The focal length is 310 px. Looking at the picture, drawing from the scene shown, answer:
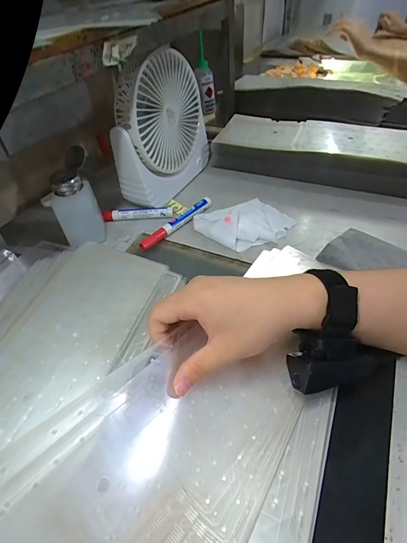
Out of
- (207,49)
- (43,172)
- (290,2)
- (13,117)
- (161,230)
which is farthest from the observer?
(290,2)

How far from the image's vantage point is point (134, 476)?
0.722 ft

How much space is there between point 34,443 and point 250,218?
374 mm

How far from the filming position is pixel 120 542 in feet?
0.650

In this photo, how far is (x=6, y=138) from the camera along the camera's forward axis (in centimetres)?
53.1

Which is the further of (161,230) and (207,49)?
(207,49)

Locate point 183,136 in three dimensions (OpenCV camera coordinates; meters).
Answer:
(-0.033, -0.222, 0.508)

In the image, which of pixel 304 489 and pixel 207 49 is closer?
pixel 304 489

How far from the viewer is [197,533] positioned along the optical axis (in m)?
0.210

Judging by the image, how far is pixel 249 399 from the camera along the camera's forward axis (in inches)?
10.69

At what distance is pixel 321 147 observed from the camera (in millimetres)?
494

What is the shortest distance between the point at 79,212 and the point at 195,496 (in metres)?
0.370

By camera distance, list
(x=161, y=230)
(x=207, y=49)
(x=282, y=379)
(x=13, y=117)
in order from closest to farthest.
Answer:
(x=282, y=379), (x=161, y=230), (x=13, y=117), (x=207, y=49)

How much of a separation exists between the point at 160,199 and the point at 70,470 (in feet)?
1.275

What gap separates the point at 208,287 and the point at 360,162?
368 mm

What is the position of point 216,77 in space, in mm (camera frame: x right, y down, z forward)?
(32, -491, 783)

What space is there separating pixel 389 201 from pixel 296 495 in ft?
1.470

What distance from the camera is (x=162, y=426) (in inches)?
9.67

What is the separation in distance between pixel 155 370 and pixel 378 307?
19.2 centimetres

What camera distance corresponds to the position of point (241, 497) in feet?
0.735

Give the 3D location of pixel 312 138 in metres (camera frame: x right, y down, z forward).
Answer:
(0.187, -0.226, 0.528)

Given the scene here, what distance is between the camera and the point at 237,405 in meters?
0.267

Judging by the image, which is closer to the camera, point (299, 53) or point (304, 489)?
point (304, 489)
